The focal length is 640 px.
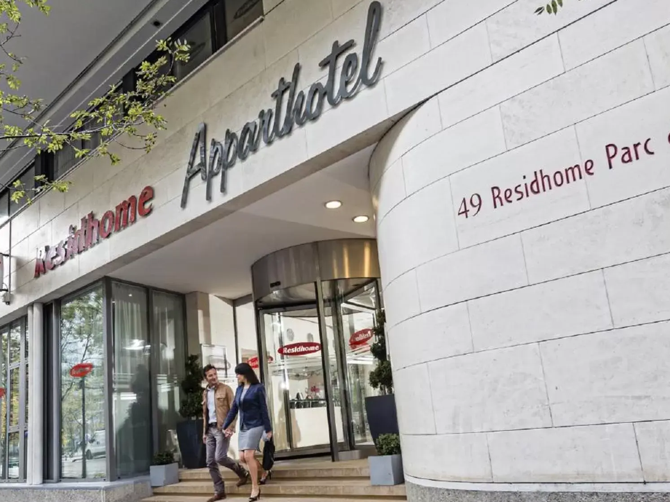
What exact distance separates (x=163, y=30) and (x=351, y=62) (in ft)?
14.6

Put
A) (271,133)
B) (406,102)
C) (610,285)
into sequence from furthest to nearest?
(271,133), (406,102), (610,285)

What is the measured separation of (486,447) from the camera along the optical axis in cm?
480

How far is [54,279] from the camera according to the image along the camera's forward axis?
11.1 m

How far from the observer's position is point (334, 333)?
32.4 ft

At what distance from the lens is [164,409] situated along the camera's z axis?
11.0 m

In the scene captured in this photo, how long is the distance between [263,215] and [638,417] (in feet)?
17.4

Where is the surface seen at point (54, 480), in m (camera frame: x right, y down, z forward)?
(-4.73, 3.88, 11.04)

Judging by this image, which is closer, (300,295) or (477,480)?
(477,480)

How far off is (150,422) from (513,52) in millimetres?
8456

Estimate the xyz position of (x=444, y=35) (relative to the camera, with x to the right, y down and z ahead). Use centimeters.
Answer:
(93, -183, 546)

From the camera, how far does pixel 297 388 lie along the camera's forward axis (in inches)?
406

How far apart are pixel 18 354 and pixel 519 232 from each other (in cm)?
1128

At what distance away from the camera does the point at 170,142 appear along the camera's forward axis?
877 centimetres

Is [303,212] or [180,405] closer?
[303,212]

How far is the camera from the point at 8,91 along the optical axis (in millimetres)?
10474

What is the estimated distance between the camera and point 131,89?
33.6 feet

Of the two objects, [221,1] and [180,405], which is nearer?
[221,1]

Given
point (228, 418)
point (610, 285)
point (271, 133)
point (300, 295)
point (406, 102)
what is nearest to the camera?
point (610, 285)

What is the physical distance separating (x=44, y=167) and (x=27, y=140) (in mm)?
5596

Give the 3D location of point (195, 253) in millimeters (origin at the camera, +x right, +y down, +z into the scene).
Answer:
(-2070, 29, 9614)

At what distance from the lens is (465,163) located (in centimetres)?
516

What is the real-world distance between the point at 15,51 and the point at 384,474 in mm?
7897
